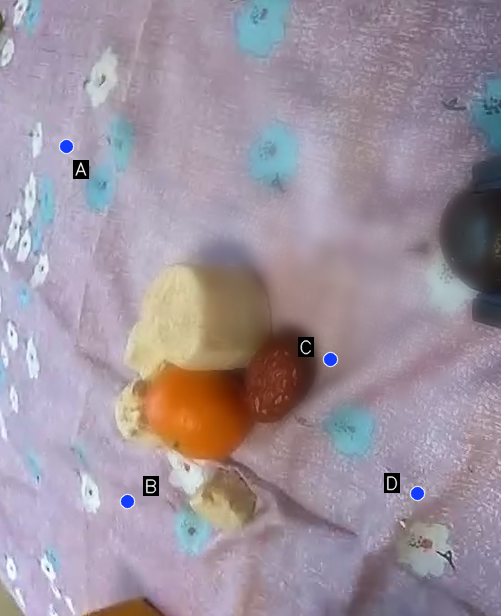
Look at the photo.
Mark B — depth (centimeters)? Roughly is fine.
26

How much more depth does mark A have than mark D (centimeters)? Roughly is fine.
13

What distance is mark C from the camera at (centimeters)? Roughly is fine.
16

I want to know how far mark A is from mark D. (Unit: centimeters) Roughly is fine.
24

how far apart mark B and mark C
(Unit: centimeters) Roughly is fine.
16

